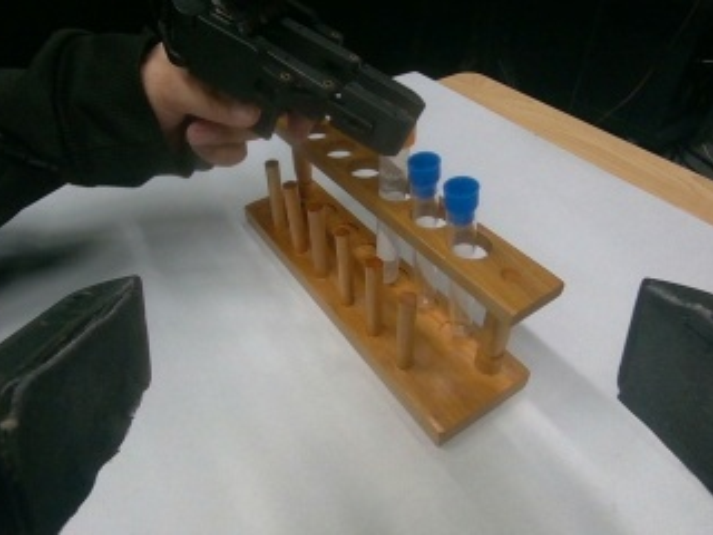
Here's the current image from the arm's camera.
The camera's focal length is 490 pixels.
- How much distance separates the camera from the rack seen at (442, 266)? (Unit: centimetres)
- 24.5 cm or so.
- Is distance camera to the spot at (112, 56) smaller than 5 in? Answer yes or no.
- no
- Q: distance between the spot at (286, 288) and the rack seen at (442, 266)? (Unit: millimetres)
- Estimated: 140 mm.
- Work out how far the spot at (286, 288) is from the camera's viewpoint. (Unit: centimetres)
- I'd say 34.8 cm.
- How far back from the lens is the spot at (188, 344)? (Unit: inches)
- 12.3 in from the camera.
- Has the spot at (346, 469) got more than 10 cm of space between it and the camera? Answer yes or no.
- yes
